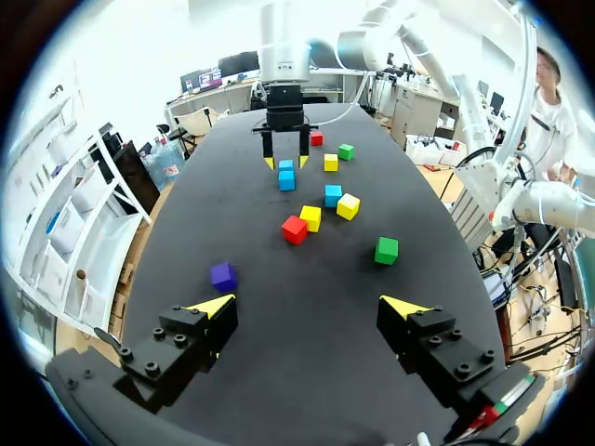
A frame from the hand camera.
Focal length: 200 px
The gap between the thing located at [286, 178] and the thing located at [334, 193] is 7 cm.
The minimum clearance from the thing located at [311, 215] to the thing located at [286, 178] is 8 cm.
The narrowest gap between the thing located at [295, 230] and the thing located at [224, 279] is 10 cm.
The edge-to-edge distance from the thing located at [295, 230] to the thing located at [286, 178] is 10 cm.
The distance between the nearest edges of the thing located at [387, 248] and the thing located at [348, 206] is 7 cm.
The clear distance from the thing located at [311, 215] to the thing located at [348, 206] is 3 cm.
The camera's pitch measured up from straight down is 40°.
